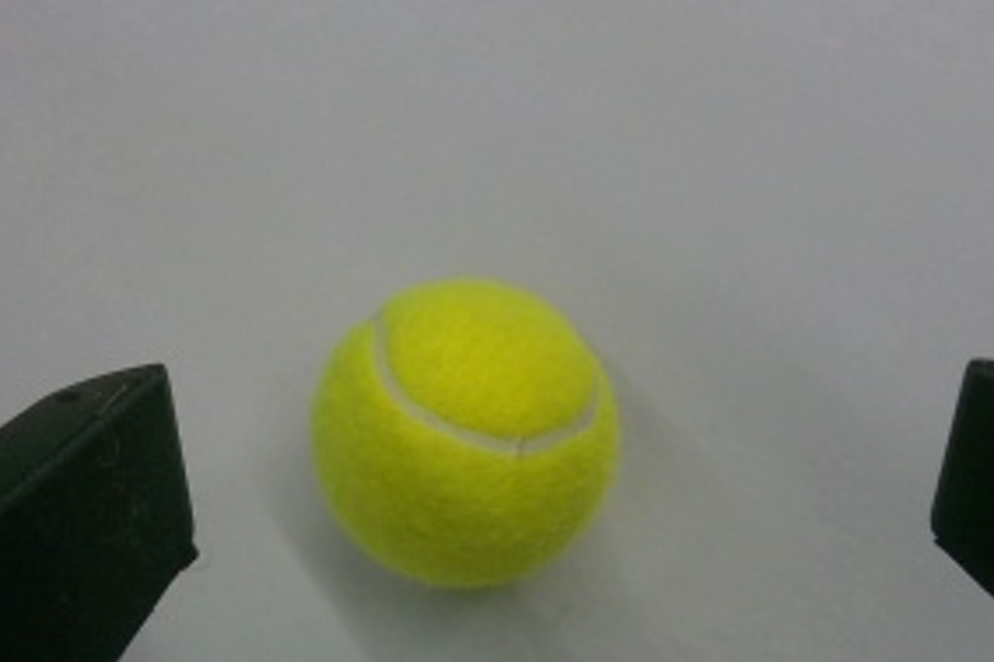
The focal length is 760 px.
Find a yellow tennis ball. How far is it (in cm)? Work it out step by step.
Location: (463, 408)
Edge pixels: (371, 319), (557, 552)
Size in the image = sqrt((557 - 371)**2 + (552 - 319)**2) = 298 px
Actual size ~ 6.0 cm
Depth = focal length * actual size / size in the image = 760 * 6.0 / 298 = 15.3 cm
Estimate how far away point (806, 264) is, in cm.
24.5
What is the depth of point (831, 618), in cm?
18.7
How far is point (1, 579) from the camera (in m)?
0.061
